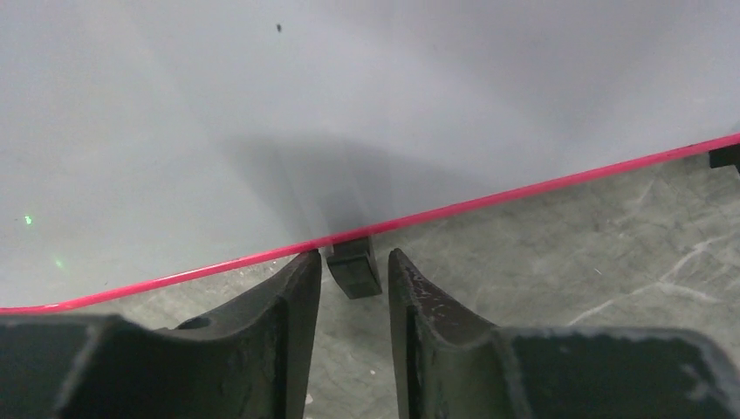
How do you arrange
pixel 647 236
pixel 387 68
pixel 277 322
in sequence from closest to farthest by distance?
pixel 277 322, pixel 387 68, pixel 647 236

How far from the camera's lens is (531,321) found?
0.551 ft

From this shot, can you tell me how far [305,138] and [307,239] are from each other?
36 mm

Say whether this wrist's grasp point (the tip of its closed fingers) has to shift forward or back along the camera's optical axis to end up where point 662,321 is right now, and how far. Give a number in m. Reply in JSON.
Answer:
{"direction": "forward", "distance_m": 0.019}

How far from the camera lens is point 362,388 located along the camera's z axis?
171mm

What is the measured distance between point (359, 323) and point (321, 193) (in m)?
0.070

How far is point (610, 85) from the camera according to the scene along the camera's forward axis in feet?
0.380

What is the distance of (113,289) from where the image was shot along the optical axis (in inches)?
5.69

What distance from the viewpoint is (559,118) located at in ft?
0.390

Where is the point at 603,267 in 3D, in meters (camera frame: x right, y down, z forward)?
(0.103, 0.024, 0.165)

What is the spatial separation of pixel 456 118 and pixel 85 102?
0.124m

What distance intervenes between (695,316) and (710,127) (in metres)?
0.096

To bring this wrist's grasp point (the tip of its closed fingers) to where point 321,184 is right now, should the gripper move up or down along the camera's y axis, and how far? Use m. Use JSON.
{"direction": "up", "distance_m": 0.027}

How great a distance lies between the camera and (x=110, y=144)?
128 mm

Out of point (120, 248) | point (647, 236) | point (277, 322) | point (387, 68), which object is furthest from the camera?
point (647, 236)

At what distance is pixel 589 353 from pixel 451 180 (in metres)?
0.095

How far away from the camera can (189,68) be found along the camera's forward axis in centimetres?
12.0

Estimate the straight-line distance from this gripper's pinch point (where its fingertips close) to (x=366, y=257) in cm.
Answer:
2.4

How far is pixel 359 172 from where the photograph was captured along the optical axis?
12.3 cm

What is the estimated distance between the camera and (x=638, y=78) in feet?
0.379

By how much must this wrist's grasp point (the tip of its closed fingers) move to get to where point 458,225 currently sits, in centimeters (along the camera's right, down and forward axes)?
(4.4, -1.2, 1.2)

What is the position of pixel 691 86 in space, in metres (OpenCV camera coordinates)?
(0.101, -0.039, 0.116)

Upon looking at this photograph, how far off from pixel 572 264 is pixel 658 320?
50 mm

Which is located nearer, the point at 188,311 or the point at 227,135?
the point at 227,135

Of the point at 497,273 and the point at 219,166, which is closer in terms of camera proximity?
the point at 219,166

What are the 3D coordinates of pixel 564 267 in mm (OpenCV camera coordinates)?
(86, 24, 165)
